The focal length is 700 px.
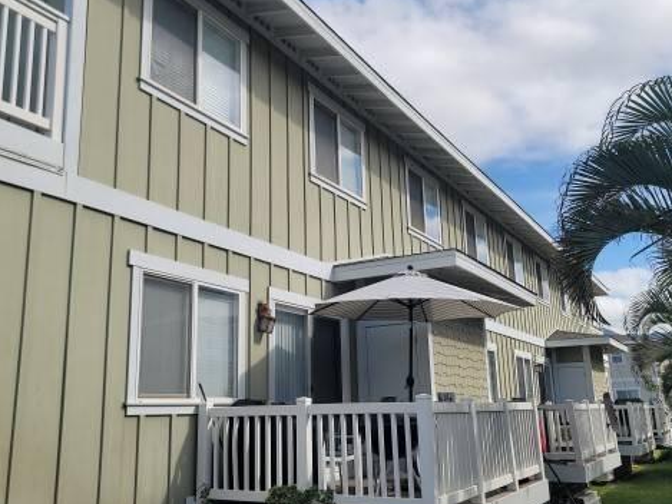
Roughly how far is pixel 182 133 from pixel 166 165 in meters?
0.45

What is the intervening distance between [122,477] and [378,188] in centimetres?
655

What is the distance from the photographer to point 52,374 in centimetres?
526

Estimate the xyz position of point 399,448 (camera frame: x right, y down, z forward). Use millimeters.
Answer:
(566, 1774, 6374)

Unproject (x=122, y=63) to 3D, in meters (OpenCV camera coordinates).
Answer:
(-1.97, -1.74, 6.44)

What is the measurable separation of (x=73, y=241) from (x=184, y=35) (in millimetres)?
2895

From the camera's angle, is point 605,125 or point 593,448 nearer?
point 605,125

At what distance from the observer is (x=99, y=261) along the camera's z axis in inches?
230

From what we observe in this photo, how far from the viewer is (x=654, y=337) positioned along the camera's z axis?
16318 millimetres

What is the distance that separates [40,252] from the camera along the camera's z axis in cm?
532

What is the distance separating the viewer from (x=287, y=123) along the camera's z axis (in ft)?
29.2

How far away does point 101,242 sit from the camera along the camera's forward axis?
231 inches

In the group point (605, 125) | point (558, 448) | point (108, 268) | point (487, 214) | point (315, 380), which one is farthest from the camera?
point (487, 214)

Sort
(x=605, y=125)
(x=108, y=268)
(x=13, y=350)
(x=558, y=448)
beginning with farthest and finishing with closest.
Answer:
1. (x=558, y=448)
2. (x=605, y=125)
3. (x=108, y=268)
4. (x=13, y=350)

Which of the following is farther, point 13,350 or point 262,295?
point 262,295

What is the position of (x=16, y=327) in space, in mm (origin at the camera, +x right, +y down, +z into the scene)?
(-2312, 544, 5045)

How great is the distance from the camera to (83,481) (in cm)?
538

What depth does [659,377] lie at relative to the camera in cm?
2223

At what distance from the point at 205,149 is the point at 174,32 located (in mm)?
1265

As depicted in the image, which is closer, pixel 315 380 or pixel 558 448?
pixel 315 380

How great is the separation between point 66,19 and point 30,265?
2.17 m

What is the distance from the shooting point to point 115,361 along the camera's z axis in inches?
229

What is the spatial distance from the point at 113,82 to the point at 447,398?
5130mm
